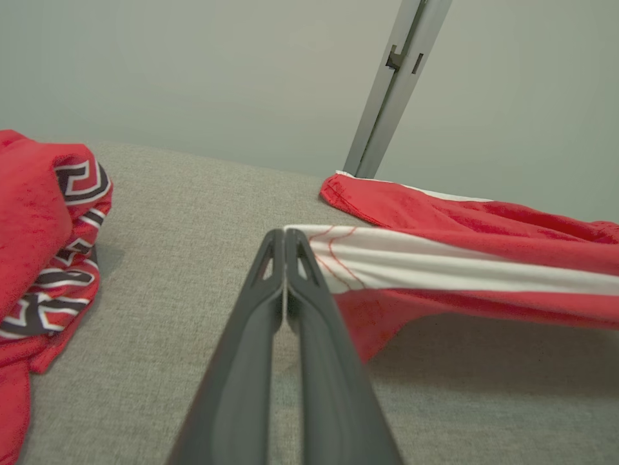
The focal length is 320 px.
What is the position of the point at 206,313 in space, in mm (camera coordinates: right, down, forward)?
(-61, 48, 181)

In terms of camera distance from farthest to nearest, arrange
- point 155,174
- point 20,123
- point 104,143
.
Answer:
point 20,123 > point 104,143 > point 155,174

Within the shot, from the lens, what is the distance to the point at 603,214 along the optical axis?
83.4 centimetres

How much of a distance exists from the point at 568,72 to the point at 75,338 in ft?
2.75

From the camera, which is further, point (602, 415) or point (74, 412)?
point (602, 415)

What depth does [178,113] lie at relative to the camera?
564mm

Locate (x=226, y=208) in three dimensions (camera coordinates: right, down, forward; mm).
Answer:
(-72, -21, 267)

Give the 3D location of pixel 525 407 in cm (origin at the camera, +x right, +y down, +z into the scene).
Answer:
(12.4, 10.1, 19.2)

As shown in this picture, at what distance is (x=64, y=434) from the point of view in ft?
0.39

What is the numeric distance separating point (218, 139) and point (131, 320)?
1.654 feet

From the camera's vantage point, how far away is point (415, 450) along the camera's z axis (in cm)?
15.8

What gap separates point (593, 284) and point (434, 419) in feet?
0.32

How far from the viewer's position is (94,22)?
0.46 metres

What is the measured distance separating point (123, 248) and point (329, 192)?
199mm

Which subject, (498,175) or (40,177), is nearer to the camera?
(40,177)

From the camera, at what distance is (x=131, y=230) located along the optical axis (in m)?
0.22

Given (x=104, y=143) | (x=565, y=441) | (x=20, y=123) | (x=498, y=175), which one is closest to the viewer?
(x=565, y=441)

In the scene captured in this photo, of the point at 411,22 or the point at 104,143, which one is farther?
the point at 411,22

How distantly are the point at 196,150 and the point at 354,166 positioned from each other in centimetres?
33.3

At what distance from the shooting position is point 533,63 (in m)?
0.59

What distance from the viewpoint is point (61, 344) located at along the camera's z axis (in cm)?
14.2

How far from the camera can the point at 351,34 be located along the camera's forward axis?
0.53 meters

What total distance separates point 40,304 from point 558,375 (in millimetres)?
306
